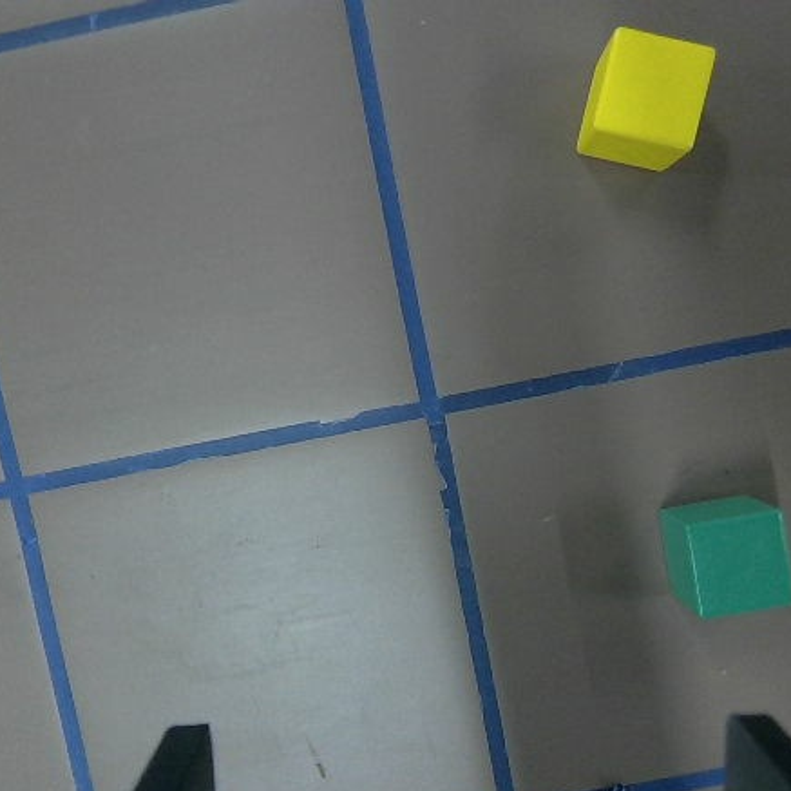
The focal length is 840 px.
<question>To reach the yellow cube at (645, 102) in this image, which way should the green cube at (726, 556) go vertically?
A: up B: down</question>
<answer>A</answer>
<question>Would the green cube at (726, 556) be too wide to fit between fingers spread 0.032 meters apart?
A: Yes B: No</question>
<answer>A</answer>
